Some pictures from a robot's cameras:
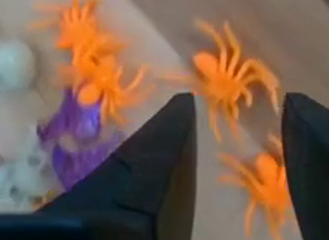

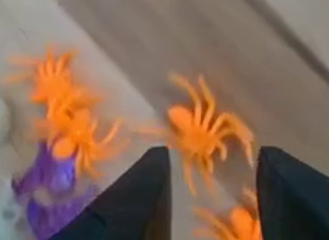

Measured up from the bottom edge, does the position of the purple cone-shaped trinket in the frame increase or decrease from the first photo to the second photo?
Decrease.
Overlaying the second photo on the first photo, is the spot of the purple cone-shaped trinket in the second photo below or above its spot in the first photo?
Below.
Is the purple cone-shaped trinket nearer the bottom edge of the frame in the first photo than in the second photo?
No.
